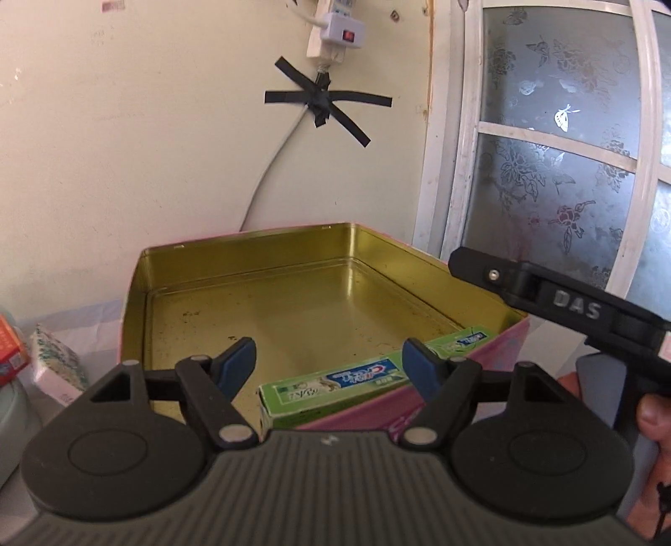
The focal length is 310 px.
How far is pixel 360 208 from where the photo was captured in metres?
0.515

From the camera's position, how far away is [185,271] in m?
0.357

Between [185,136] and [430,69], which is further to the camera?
[430,69]

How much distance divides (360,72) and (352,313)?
1.179ft

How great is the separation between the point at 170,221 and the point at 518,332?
15.04 inches

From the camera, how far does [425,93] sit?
19.48 inches

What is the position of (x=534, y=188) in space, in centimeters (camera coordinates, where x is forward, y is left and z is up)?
(42.4, -34.1, 13.5)

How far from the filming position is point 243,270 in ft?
1.288

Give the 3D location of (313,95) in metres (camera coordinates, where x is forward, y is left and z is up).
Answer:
(0.384, 0.020, 0.240)

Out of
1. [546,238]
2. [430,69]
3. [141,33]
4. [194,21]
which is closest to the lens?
[141,33]

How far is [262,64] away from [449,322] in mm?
380

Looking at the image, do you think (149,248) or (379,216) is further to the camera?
(379,216)

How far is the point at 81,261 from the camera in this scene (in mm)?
298

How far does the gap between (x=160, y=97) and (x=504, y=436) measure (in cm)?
40.4

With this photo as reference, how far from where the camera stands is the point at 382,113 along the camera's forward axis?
46.3 cm

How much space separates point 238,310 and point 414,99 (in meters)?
0.459

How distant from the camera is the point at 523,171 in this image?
0.434m

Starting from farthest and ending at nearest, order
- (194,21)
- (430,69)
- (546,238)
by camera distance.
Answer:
1. (430,69)
2. (546,238)
3. (194,21)

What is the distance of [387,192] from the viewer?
1.754ft

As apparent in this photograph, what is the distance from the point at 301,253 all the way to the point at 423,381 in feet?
1.065

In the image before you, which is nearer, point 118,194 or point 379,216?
point 118,194

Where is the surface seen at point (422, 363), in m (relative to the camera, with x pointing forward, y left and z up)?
(0.112, -0.036, -0.035)

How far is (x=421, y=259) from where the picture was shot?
1.082 ft
